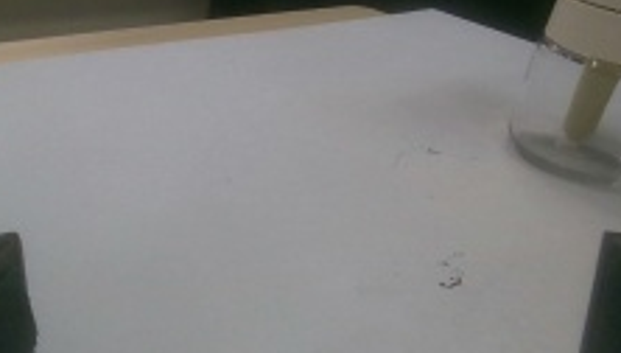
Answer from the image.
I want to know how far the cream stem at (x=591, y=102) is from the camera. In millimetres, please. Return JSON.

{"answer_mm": 351}

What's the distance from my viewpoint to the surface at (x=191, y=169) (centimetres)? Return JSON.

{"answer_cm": 30.6}

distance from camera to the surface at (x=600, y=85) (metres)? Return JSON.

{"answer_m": 0.346}

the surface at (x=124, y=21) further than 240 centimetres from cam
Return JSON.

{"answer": false}

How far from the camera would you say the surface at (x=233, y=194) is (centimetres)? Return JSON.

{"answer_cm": 29.2}

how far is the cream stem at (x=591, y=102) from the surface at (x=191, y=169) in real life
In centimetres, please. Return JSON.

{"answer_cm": 22.0}

